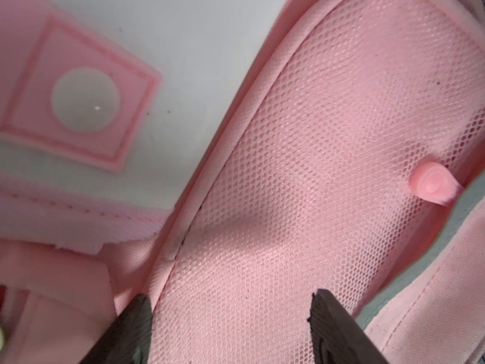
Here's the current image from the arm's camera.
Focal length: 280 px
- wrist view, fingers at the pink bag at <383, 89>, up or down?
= up
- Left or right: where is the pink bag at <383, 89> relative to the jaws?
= right
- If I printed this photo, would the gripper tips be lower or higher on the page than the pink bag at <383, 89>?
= lower
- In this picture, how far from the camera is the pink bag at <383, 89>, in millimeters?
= 99
